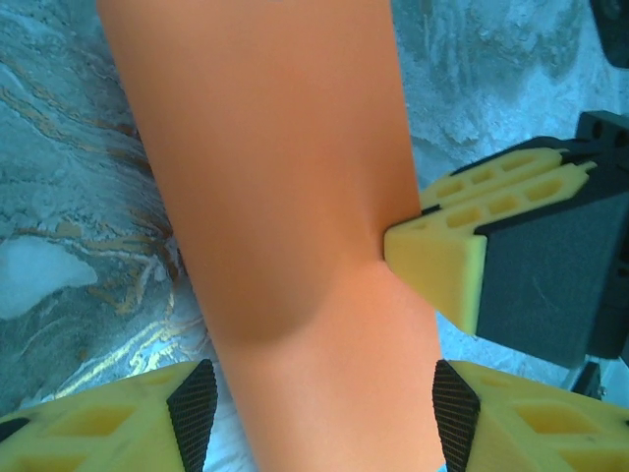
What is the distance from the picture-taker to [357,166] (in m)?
0.117

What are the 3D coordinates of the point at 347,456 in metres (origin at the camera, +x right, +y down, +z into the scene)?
(0.010, 0.076, 0.133)

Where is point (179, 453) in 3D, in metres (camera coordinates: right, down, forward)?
(-0.026, 0.041, 0.072)

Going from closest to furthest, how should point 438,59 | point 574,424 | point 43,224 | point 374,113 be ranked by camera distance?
1. point 574,424
2. point 43,224
3. point 374,113
4. point 438,59

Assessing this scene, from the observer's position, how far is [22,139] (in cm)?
9.0

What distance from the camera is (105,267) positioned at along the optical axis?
10.3cm

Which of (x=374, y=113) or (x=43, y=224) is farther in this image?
(x=374, y=113)

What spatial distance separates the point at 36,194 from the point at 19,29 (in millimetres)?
38

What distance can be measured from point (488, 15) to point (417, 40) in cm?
8.2

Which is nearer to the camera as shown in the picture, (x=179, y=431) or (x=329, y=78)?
(x=179, y=431)

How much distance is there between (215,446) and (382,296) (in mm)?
76

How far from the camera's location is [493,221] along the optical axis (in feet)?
0.354

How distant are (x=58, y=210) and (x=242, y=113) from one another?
52 mm

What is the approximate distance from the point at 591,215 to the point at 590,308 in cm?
2.9

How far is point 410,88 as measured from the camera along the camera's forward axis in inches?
7.34

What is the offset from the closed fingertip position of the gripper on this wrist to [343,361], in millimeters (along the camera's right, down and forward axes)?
(7, 6, 33)

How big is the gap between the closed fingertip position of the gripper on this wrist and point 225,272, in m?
0.040

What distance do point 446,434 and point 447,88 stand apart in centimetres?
17.9

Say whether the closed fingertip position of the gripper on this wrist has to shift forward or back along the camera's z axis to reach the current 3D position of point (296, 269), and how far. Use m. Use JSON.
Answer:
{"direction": "forward", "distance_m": 0.019}

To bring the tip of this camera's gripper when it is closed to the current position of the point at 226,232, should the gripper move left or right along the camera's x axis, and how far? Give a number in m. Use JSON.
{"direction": "left", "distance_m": 0.026}

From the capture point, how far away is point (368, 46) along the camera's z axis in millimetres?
111

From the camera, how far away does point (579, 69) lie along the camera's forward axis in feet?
1.153

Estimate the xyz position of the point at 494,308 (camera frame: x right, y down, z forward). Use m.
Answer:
(0.052, 0.021, 0.113)

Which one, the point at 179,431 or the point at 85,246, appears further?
the point at 85,246

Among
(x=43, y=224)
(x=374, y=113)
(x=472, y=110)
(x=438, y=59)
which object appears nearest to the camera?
(x=43, y=224)

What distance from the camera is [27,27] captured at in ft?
0.292

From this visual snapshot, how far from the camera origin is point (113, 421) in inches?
2.75
